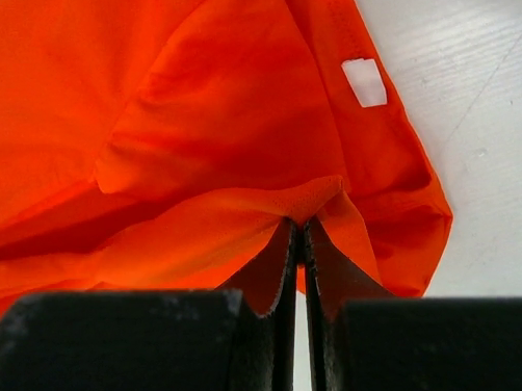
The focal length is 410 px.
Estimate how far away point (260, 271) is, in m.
0.092
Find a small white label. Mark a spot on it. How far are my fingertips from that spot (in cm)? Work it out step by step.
Where the fingertips would meet: at (301, 210), depth ≈ 14.9 cm
Small white label: at (363, 74), depth ≈ 21.6 cm
Forward = object depth - fingertip depth = 21.6 - 14.9 = 6.7 cm
Right of the fingertips ≈ 3.2 cm
Down from the fingertips ≈ -6.4 cm
Straight-line distance = sqrt(forward^2 + right^2 + down^2) = sqrt(6.7^2 + 3.2^2 + (-6.4)^2) = 9.8 cm
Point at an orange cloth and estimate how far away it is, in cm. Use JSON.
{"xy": [162, 105], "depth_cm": 23.8}
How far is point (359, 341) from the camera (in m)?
0.033
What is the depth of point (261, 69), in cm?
22.2
